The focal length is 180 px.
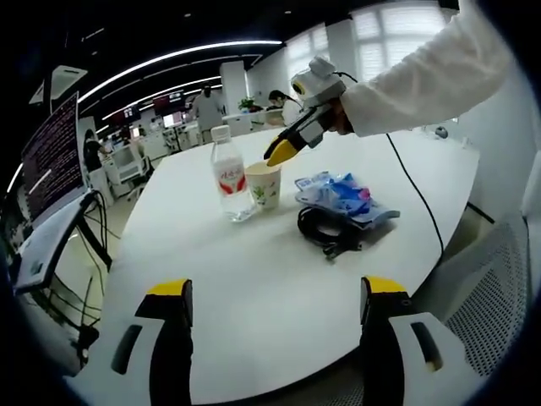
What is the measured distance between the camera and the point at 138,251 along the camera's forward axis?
28.8 centimetres

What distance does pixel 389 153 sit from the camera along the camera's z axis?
24.05 inches

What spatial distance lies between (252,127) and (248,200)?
11.477ft

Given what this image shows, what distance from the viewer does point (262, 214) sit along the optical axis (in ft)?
1.178

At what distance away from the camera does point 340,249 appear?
0.826ft

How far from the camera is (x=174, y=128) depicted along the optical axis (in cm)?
290.6

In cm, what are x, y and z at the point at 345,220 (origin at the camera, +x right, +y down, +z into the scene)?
(10.6, 2.8, 25.9)

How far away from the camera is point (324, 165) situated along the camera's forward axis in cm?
54.5

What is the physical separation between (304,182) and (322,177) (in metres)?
0.051

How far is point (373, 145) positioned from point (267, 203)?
2.147 feet

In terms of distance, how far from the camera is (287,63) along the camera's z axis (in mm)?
3927

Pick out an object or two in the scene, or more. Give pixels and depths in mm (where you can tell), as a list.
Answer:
- desk (254, 288): 220 mm
- monitor (52, 156)

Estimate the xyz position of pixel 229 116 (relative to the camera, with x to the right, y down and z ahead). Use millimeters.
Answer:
(-931, -1710, 3200)

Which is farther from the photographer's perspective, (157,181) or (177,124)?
(177,124)

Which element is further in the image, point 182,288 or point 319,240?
point 319,240

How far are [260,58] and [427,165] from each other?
680.2 cm

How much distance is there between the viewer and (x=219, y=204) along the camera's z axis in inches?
16.13

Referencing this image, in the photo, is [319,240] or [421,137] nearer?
[319,240]
